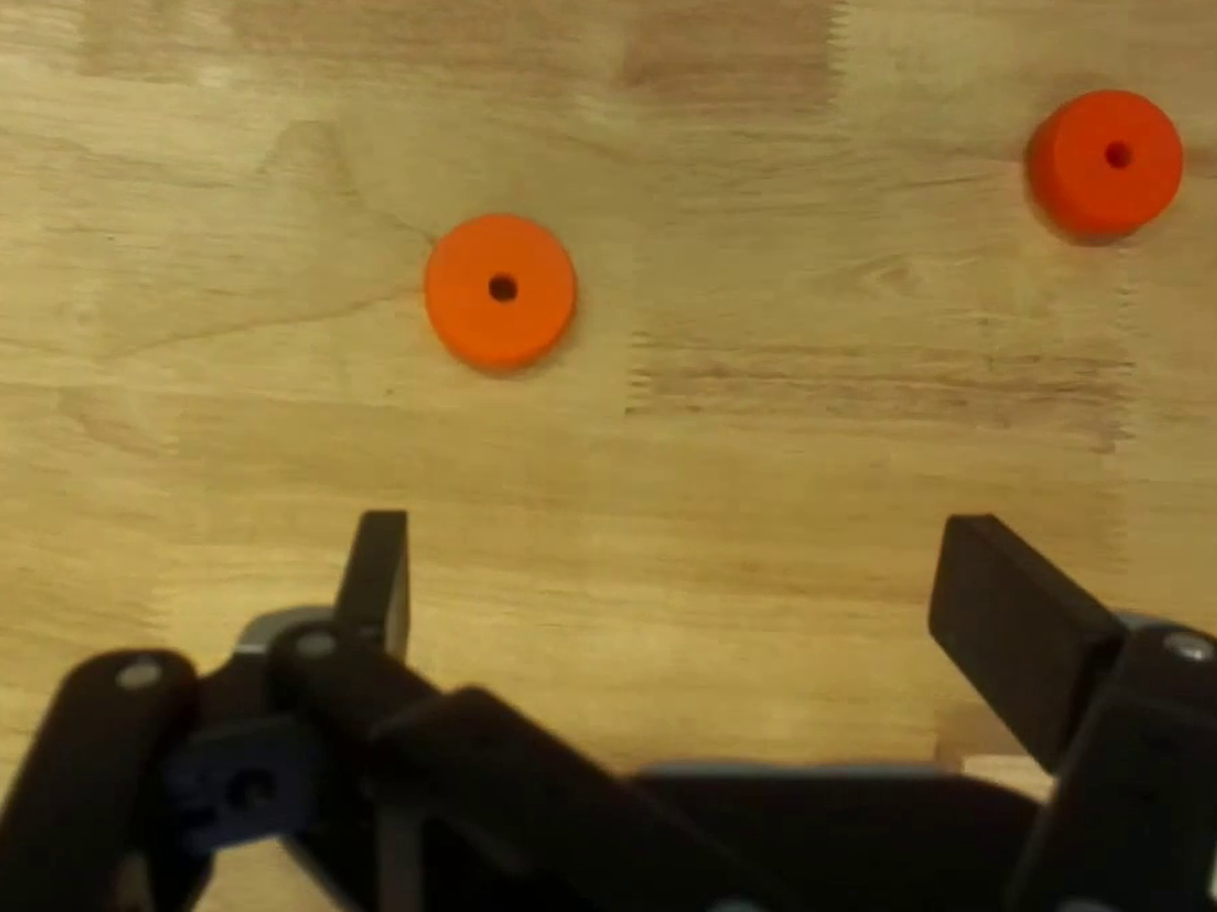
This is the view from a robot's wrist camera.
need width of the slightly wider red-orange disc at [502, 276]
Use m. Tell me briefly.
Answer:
I'd put it at 0.037 metres.
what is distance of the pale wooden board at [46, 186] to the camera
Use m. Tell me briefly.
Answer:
It's about 0.241 metres away.
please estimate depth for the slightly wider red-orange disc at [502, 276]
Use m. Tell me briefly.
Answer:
Approximately 0.240 metres.
